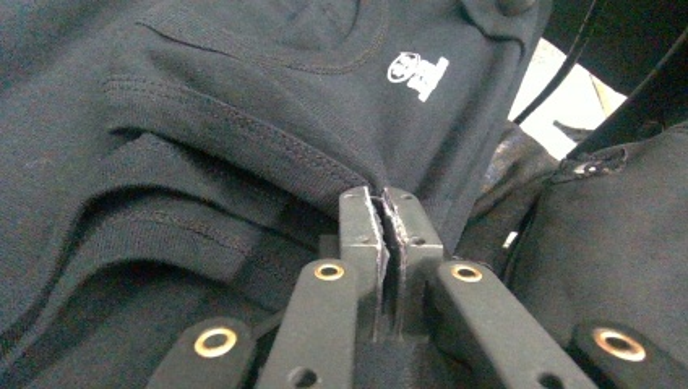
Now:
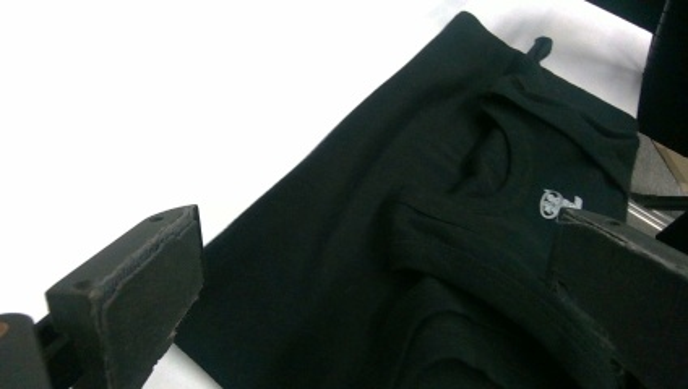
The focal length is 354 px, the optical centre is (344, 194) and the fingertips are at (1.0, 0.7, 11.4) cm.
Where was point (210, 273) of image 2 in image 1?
out of view
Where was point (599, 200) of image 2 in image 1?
[470, 61]
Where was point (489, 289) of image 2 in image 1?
[251, 156]
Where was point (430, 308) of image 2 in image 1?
[130, 178]
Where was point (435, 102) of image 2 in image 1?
out of view
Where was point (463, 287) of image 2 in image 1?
[208, 153]
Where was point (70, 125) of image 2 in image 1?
out of view
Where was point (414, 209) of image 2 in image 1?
[158, 33]
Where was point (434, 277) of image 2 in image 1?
[168, 141]
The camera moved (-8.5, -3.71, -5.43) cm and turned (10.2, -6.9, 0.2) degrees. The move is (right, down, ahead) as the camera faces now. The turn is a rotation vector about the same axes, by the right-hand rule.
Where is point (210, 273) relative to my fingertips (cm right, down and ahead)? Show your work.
Match in image 1: out of view, so can't triangulate
Depth by eye ≈ 16.6 cm
Right of the camera = (x − centre x) × depth / focal length = (210 − 344) × 16.6 / 354 = -6.3 cm
Down from the camera = (y − centre y) × depth / focal length = (273 − 194) × 16.6 / 354 = 3.7 cm
From the fingertips = (right, down, depth) − fingertips = (-6.3, 3.7, 16.6) − (1.0, 0.7, 11.4) = (-7.3, 3.0, 5.2) cm
Between the fingers? no
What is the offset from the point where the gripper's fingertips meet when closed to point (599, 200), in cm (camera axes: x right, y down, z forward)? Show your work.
Match in image 1: (470, 61)
Lens distortion: small
Corrected for the turn = (470, 61) rotated by (-10.2, 6.9, -0.2) degrees = (512, 124)
Disparity in x = 512 − 599 = -87 px
Pixels from centre = 512 − 344 = 168 px
Depth = (focal length × move right − pixels from centre × move ahead) / disparity = (354 × (-8.5) − 168 × (-5.43)) / (-87) = (-3009 − (-912.24)) / (-87) = -2096.76 / (-87) = 24.1 cm
Right of the camera ≈ 17.6 cm
Down from the camera ≈ 0.4 cm
From the fingertips = (right, down, depth) − fingertips = (17.6, 0.4, 24.1) − (1.0, 0.7, 11.4) = (16.6, -0.3, 12.7) cm
Between the fingers? no
